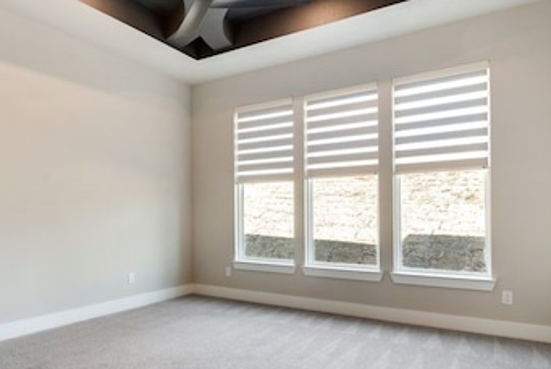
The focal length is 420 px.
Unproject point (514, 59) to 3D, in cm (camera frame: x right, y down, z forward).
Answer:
(208, -108, 406)

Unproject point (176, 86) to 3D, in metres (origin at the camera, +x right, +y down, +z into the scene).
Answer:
(-1.36, -1.29, 5.66)

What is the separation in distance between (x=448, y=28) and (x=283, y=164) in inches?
85.2

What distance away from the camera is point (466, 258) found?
4169 mm

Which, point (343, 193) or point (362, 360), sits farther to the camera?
point (343, 193)

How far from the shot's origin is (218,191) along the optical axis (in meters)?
5.62

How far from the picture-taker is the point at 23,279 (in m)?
3.66

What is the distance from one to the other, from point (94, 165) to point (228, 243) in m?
1.97

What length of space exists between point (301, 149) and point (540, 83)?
232 centimetres

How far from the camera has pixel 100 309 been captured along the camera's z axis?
14.2ft

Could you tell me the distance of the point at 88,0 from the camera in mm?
3751

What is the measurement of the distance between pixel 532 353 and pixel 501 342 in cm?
30

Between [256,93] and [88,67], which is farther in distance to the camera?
[256,93]

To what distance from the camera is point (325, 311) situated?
4.69m

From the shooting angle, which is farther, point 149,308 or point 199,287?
point 199,287

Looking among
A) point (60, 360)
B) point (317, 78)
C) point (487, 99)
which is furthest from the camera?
point (317, 78)

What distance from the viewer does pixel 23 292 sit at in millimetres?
3649

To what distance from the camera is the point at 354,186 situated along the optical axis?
4.76m

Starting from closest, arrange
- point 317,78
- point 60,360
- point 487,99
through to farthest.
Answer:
point 60,360, point 487,99, point 317,78

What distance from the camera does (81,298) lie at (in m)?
4.16

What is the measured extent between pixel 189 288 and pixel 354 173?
108 inches

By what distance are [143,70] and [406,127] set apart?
10.2 ft

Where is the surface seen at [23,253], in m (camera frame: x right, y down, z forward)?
(-2.39, 0.65, 3.68)
